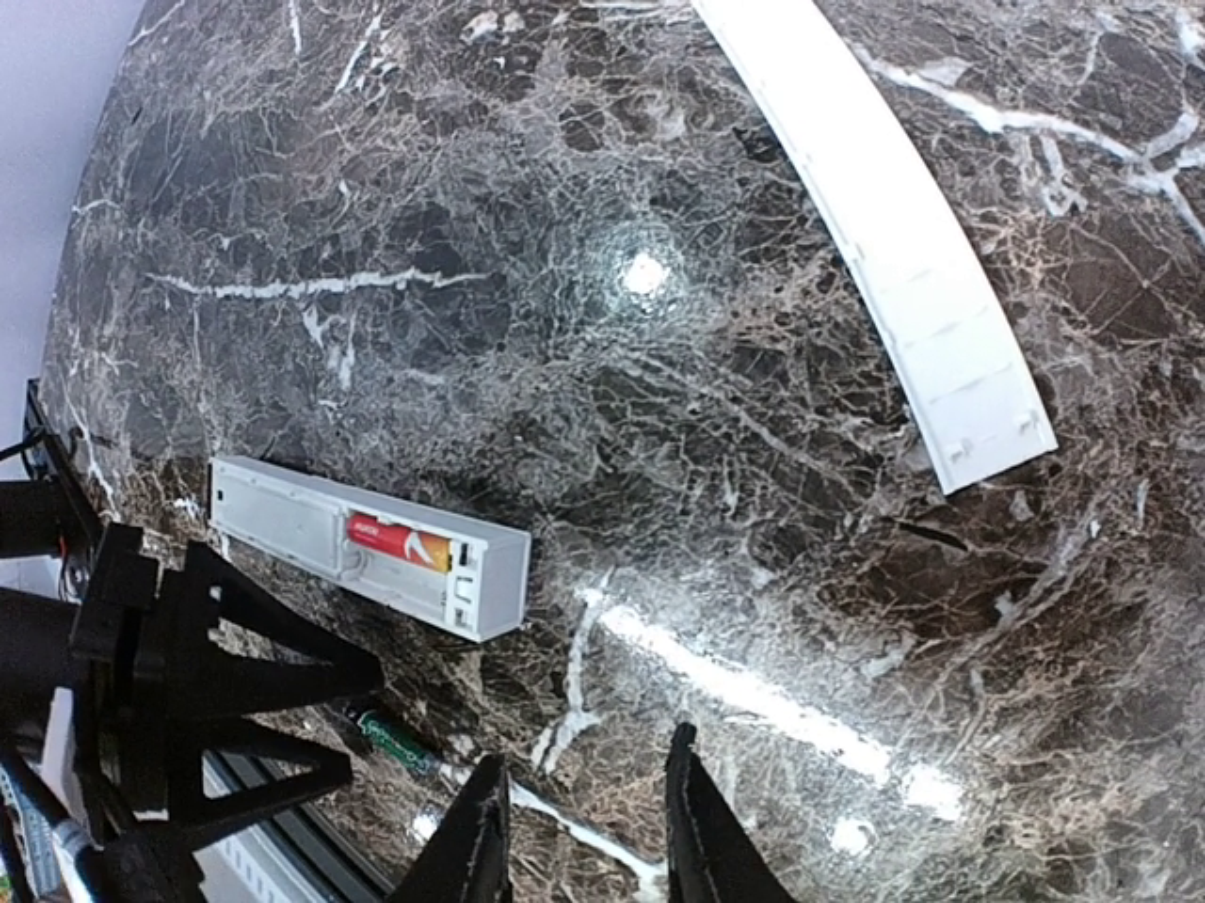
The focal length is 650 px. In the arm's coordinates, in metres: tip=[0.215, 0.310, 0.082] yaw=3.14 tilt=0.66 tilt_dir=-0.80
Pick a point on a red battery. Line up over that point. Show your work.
Red battery: at (417, 546)
Spot straight below the gripper: (722, 656)
Offset right in the image: about -0.083 m
Offset up in the image: about 0.027 m
Image right, in the arm's axes = (cos(yaw), sin(yaw)) = (cos(3.14), sin(3.14)) = (-1.000, 0.002)
Image up, in the arm's axes = (-sin(yaw), cos(yaw)) = (-0.002, -1.000)
Move = offset right * image right + offset up * image up = -0.083 * (-1.000, 0.002) + 0.027 * (-0.002, -1.000) = (0.083, -0.027) m
Goal = tip + move = (0.215, 0.310) + (0.083, -0.027) = (0.298, 0.283) m
Distance to move = sqrt(0.083^2 + (-0.027)^2) = 0.087 m
Lined up already (within 0.02 m)? 0.087 >= 0.02, so no
